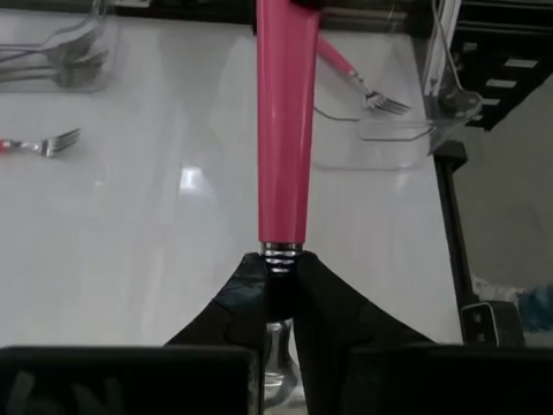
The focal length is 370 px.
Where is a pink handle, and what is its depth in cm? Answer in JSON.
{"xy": [281, 127], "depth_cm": 9.7}
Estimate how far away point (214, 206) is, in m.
0.427
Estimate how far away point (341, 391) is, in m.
0.060
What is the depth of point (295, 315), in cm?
9.0
